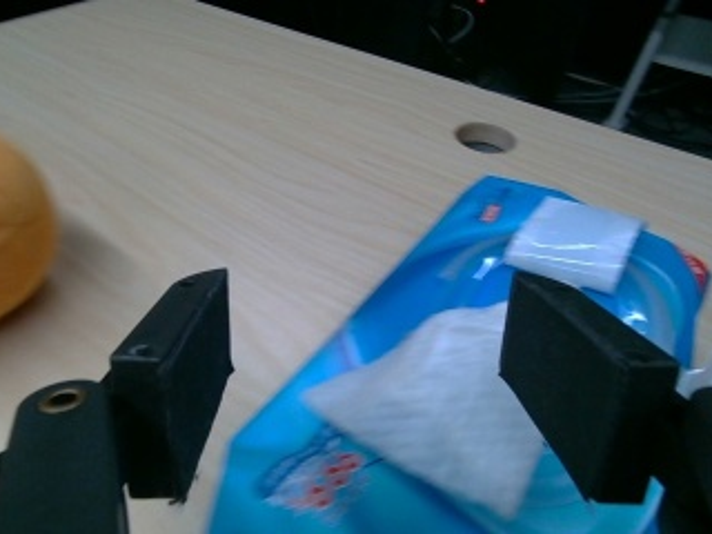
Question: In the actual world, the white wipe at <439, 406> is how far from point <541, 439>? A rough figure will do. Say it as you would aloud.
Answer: three centimetres

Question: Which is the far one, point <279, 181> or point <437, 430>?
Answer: point <279, 181>

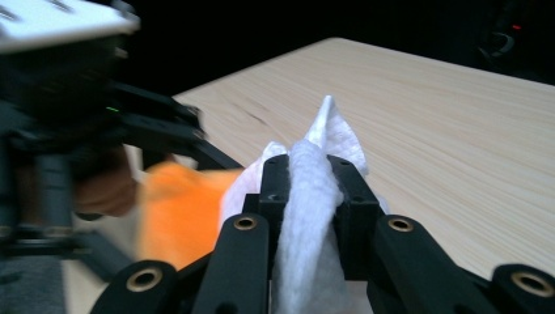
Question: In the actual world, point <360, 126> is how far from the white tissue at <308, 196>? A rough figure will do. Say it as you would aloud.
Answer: thirty-one centimetres

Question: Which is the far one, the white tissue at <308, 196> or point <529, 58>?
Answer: point <529, 58>

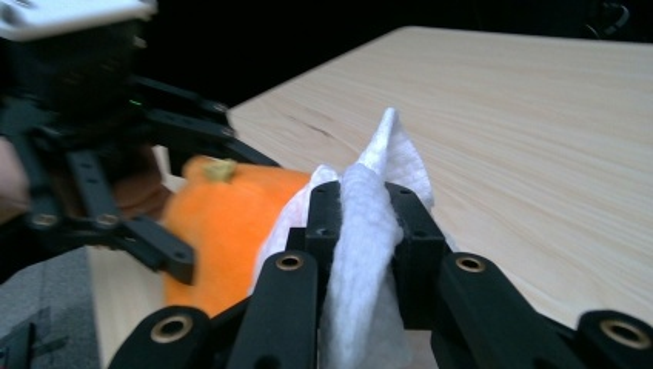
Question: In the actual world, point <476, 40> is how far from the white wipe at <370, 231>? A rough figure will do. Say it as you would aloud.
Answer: fifty-three centimetres

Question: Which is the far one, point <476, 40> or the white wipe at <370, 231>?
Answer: point <476, 40>

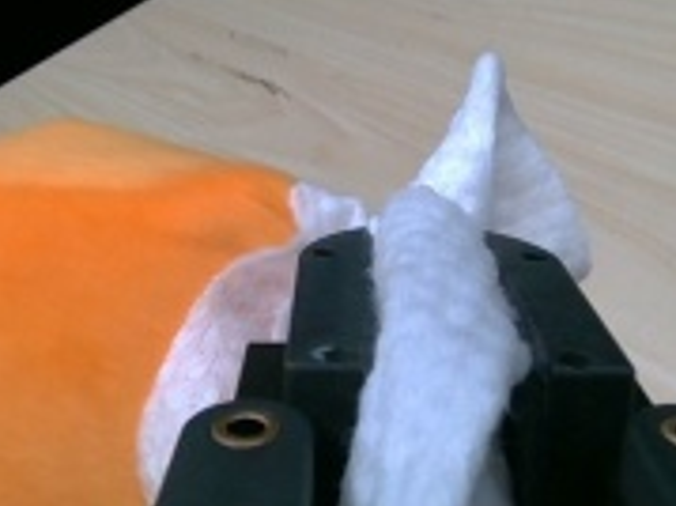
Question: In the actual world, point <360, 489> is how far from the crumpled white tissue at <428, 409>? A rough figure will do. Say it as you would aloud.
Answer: one centimetre

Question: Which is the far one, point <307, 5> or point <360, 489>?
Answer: point <307, 5>

